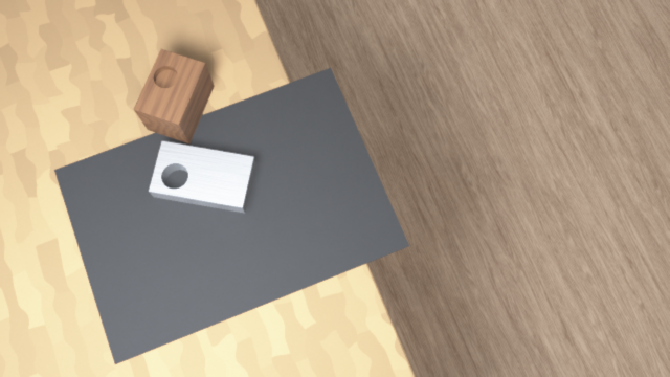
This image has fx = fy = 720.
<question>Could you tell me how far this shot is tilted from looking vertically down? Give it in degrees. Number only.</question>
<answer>16</answer>
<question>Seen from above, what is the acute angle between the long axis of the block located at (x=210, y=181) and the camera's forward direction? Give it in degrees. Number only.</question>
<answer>80</answer>
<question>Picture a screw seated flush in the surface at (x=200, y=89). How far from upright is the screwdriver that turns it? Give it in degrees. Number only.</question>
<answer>89</answer>
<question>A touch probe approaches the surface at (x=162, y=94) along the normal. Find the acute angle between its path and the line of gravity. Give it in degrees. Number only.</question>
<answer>0</answer>
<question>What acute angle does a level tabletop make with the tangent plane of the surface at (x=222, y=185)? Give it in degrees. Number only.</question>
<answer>0</answer>
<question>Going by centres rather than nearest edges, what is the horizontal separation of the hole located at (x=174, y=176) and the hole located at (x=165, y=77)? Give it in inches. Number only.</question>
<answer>5</answer>
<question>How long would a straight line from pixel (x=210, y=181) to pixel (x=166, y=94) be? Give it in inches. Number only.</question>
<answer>5</answer>
